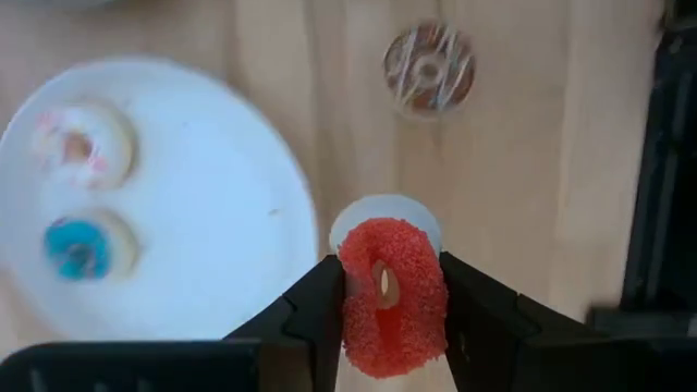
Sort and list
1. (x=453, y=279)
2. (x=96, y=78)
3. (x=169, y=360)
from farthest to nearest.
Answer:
(x=96, y=78), (x=453, y=279), (x=169, y=360)

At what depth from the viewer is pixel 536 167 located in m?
0.221

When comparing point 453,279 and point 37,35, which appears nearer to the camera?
point 453,279

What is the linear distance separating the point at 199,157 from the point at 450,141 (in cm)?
15.7

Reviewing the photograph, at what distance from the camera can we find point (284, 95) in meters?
0.216

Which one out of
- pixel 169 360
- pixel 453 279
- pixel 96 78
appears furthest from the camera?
pixel 96 78

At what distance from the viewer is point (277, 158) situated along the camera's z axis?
0.220 meters

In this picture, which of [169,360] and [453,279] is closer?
[169,360]

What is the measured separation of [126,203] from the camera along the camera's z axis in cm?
22.9

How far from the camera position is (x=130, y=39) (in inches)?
8.25

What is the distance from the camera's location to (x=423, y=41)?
18.8 centimetres

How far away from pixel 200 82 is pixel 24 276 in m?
0.172

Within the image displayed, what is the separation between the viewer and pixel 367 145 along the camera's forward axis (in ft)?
0.728

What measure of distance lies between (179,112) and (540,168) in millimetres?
227

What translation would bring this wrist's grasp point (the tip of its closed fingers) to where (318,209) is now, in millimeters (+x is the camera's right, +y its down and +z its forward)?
(-31, -13, 121)

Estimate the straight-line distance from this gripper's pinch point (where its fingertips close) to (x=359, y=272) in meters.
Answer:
0.020

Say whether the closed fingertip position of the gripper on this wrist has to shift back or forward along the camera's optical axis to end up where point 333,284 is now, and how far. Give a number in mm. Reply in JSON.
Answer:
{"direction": "back", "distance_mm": 28}

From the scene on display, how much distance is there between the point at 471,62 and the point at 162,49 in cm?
17.9

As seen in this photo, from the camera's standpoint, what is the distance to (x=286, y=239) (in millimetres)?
233

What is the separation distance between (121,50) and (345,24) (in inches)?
5.37

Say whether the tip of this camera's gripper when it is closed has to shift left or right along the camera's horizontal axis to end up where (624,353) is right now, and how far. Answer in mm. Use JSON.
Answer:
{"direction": "right", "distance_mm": 19}

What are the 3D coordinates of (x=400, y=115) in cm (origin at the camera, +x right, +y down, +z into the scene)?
(3.0, -5.1, 21.7)

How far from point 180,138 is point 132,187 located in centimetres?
4.8

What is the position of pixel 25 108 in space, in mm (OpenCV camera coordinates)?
(-190, -53, 203)

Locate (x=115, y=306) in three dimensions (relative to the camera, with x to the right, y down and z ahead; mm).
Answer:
(-167, 76, 248)

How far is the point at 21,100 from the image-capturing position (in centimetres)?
22.0
